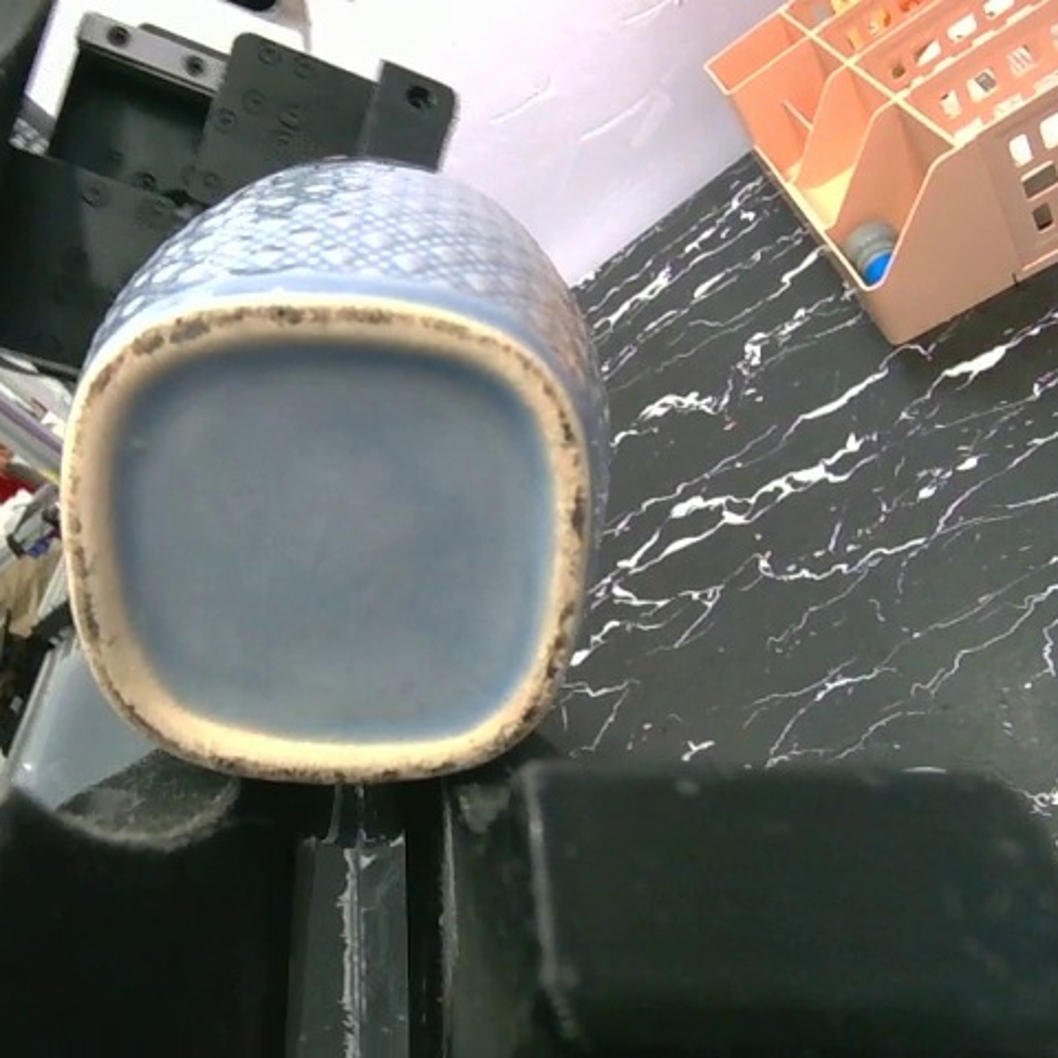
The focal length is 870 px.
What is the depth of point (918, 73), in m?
0.530
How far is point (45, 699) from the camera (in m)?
1.019
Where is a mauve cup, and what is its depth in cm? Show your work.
Location: (336, 450)
Endpoints: (62, 471), (605, 471)
Span in pixels = 605 - 62 = 543 px
Real span ≈ 4.6 cm
Depth = focal length · real span / span in pixels = 870 · 4.6 / 543 = 7.4 cm
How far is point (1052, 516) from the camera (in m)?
0.360
